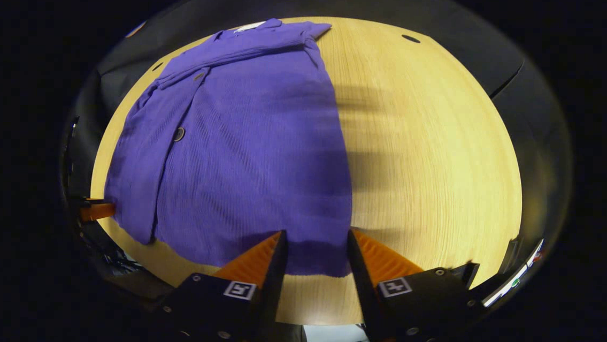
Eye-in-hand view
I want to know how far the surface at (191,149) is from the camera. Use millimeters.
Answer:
The camera is 160 mm from the surface at (191,149).
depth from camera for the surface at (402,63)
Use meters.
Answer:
I'd say 0.205 m.
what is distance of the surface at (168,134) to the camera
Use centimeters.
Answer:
Roughly 16.7 cm.
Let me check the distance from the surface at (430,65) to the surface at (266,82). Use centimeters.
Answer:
About 32.7 cm apart.
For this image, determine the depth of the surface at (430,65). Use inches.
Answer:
Maybe 8.2 in.
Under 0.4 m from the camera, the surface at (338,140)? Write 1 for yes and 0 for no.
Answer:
1
